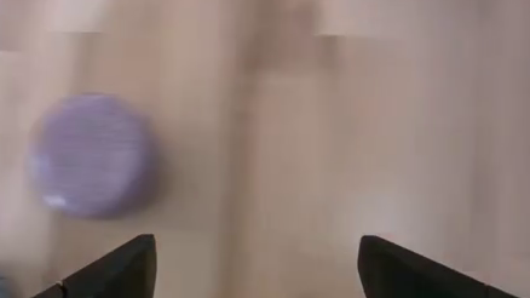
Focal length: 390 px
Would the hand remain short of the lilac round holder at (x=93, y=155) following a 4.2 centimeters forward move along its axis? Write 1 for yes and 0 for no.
1
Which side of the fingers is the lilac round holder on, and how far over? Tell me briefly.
Best guess: 7.1 centimeters left.
